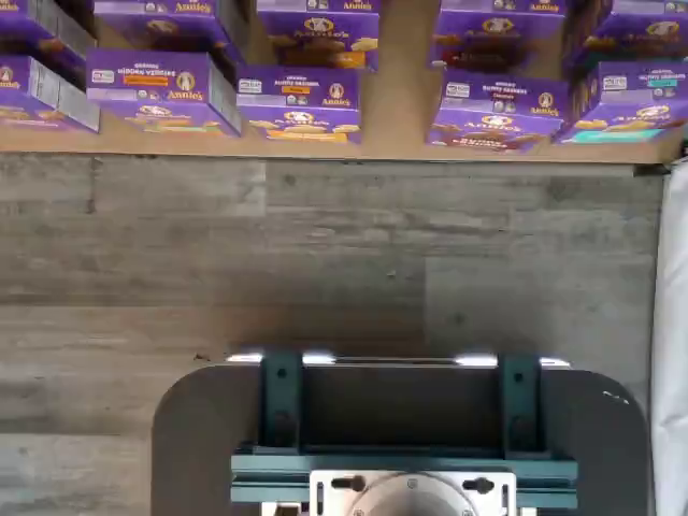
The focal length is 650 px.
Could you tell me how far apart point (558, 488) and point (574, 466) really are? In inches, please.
~1 inch
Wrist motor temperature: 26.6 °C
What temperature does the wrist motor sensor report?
The wrist motor sensor reports 26.6 °C.
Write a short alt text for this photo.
A top-down view of a wood-look floor with rows of purple Annie's boxes along the top and a dark robot fixture at the bottom.
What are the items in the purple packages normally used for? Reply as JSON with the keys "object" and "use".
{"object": "purple snack boxes", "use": "holding packaged food for eating"}
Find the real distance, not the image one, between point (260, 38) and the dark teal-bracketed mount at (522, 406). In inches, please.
~24 inches
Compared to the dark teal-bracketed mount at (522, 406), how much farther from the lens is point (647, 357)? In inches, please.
~13 inches
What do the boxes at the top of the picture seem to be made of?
They seem to be made of printed cardboard.
